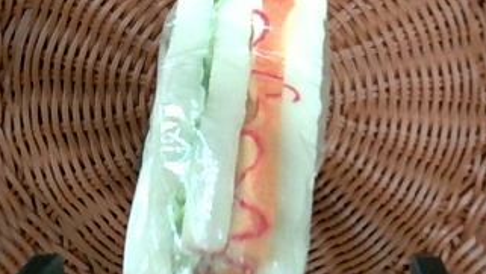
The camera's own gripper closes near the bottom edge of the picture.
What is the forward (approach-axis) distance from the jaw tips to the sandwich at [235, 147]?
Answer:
Close to 0.8cm.
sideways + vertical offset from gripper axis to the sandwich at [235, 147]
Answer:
Move 0.2cm to the left and 3.2cm up.
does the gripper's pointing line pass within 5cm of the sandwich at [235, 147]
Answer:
Yes
